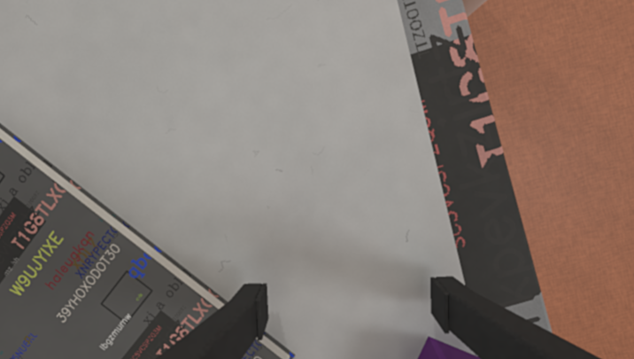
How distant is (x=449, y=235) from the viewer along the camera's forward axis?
0.544ft

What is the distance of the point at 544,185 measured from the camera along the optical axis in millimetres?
798

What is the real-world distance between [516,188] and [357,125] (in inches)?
30.16

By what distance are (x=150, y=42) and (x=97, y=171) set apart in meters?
0.06

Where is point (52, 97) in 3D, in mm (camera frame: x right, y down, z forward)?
(-118, -36, 165)

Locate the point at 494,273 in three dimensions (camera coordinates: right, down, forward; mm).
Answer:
(81, 43, 167)

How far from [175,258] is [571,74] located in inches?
34.86

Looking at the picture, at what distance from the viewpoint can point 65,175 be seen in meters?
0.17

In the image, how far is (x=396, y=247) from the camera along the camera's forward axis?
167 mm

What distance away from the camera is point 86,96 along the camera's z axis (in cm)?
16.5

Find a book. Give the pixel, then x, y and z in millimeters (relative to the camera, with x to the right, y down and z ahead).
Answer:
[60, 279], at (-113, 44, 164)

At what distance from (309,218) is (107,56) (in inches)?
4.50

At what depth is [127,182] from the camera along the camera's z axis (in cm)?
16.9

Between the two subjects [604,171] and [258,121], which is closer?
[258,121]

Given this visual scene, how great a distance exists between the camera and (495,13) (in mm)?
759

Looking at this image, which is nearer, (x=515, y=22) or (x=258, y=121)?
(x=258, y=121)

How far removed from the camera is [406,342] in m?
0.17
